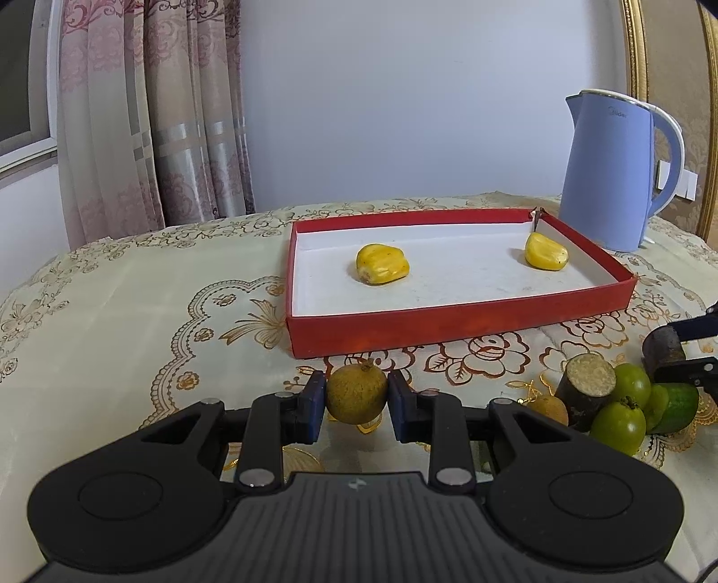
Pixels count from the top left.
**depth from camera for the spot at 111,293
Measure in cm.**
The spot at 111,293 sits about 31.0 cm away.

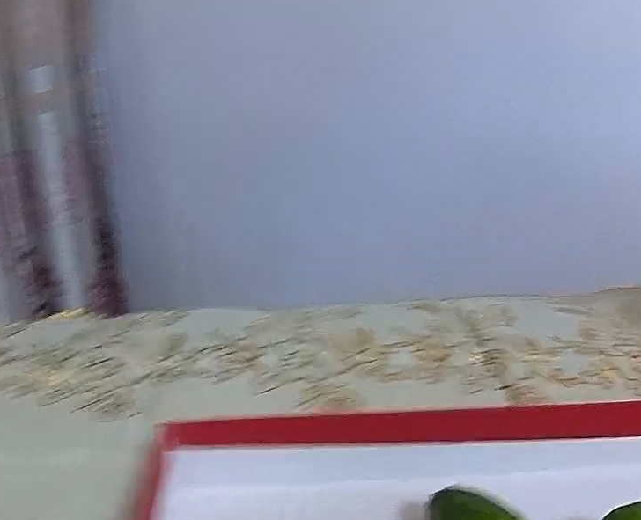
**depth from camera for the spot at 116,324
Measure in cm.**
The spot at 116,324 sits about 43.3 cm away.

